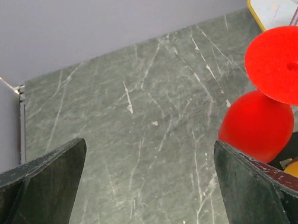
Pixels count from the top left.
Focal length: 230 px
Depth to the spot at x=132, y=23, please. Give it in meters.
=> about 0.627 meters
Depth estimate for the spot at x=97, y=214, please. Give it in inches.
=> about 18.4 inches
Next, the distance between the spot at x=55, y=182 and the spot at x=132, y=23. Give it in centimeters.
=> about 58.8 centimeters
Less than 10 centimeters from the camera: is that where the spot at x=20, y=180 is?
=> yes
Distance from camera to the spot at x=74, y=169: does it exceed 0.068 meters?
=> yes
